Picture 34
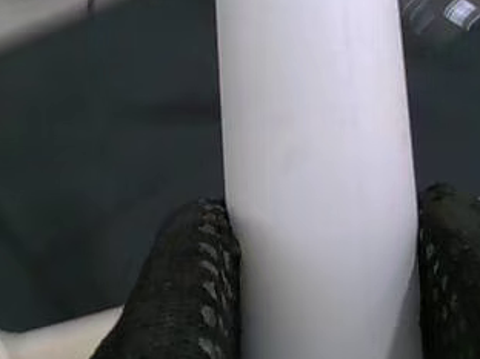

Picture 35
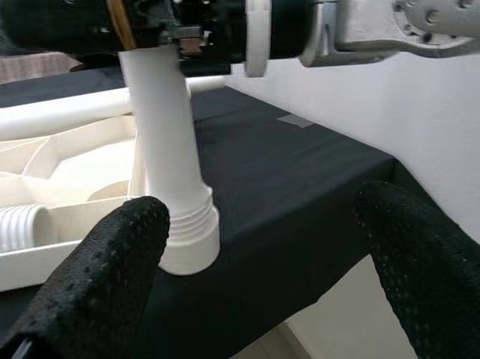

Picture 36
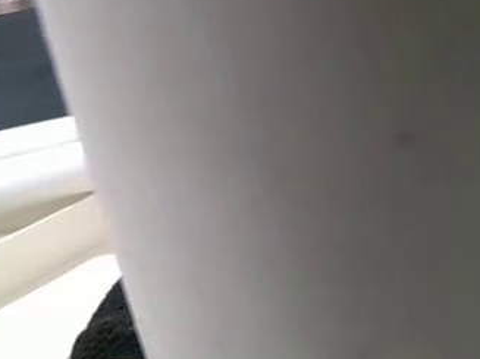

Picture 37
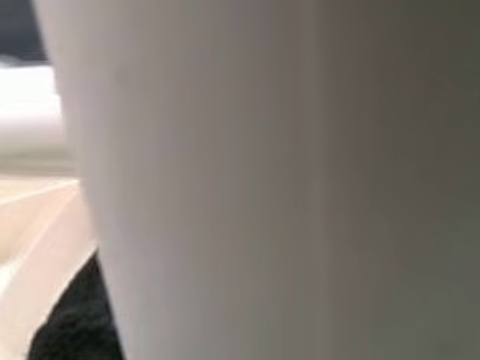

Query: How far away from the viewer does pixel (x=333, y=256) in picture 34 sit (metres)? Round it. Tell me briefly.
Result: Around 0.08 m.
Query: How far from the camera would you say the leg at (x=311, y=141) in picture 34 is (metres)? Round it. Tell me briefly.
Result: 0.08 m from the camera.
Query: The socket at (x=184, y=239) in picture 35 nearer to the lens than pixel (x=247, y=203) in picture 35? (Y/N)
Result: Y
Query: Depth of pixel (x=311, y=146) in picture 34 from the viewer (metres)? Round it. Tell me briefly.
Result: Around 0.08 m.
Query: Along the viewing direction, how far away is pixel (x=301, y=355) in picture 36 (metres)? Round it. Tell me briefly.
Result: Roughly 0.05 m.
